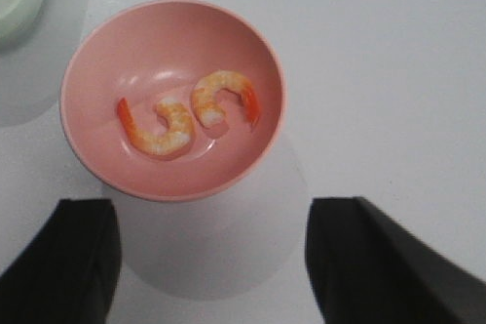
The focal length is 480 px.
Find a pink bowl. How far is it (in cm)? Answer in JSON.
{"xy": [156, 48], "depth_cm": 33.1}
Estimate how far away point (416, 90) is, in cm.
34.9
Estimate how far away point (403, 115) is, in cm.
34.1
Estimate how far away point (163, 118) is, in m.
0.331
